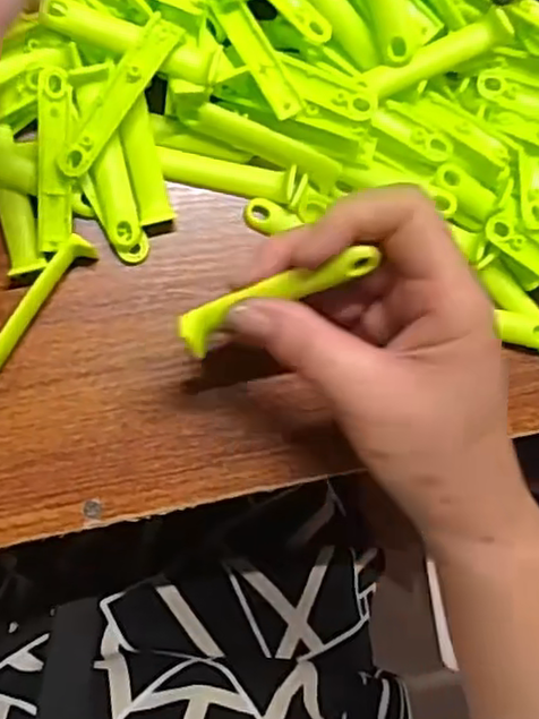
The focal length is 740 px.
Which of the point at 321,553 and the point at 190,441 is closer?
the point at 190,441

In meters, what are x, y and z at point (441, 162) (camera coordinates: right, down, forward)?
(0.077, -0.089, 0.331)

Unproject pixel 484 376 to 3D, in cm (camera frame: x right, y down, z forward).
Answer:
(7.7, 0.6, 27.1)

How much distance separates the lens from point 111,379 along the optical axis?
0.32 meters

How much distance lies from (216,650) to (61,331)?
0.720ft

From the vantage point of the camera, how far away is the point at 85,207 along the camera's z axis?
31.4 centimetres

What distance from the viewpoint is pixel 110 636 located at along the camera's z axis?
408 millimetres

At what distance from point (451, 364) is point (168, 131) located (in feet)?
0.53

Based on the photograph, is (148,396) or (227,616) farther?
(227,616)

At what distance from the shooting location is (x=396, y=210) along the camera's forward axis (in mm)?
254

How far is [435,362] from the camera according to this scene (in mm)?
264

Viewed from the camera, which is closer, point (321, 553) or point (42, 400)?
point (42, 400)

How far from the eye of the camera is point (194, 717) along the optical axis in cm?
35.6

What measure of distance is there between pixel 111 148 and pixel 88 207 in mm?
27

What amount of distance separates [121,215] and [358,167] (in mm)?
107

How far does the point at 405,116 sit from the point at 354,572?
29.6cm

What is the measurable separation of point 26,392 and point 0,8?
0.16 meters

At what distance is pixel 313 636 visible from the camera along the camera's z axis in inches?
17.90

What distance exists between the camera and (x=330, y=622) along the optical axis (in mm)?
467

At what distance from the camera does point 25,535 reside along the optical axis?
30.6cm

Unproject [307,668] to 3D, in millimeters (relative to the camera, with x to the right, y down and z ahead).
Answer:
(21, 171, 418)
